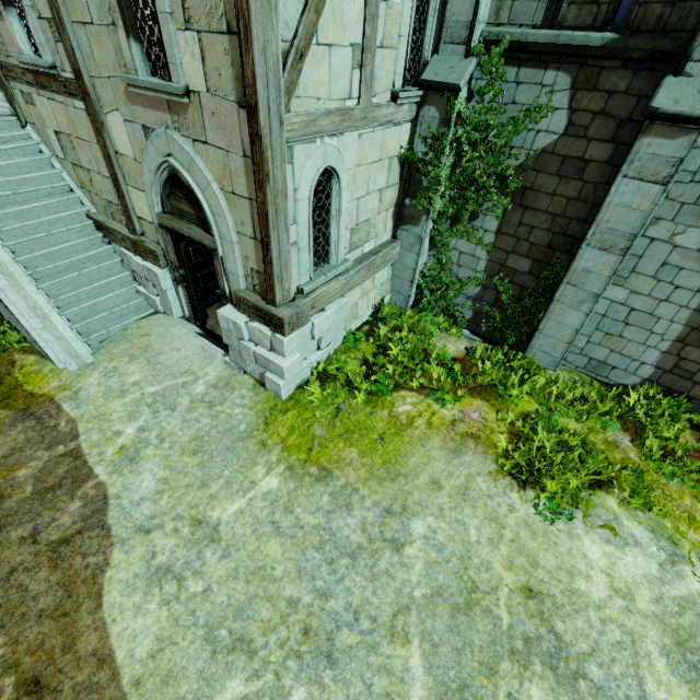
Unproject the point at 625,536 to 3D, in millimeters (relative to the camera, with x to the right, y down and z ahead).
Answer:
(4010, 2718, 5102)

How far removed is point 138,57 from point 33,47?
378 centimetres

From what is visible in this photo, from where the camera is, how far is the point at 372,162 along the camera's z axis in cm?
661

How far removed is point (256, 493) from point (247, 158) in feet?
16.3

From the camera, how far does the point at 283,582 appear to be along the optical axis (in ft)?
15.4

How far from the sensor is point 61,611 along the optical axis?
4305 mm

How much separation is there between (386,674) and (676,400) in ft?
23.2

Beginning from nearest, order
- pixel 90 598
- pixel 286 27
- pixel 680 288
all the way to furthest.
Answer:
1. pixel 286 27
2. pixel 90 598
3. pixel 680 288

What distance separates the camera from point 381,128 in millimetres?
6383

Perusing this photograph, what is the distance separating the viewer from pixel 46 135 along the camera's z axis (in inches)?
319

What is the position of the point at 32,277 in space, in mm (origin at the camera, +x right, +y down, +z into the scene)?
(-6841, -1566, 7535)

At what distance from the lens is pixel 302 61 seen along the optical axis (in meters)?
4.38

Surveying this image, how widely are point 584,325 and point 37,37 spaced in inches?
449

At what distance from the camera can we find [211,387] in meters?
7.16

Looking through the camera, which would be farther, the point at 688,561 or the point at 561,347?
the point at 561,347

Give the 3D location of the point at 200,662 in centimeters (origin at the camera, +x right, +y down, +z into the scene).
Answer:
(-172, 361, 404)

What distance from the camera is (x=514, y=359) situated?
7691 mm

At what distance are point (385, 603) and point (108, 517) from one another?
4145 millimetres

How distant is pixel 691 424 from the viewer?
6805 mm

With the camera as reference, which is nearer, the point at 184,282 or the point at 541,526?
the point at 541,526

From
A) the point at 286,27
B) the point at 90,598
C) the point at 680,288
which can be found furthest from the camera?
the point at 680,288

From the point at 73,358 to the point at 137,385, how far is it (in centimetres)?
164
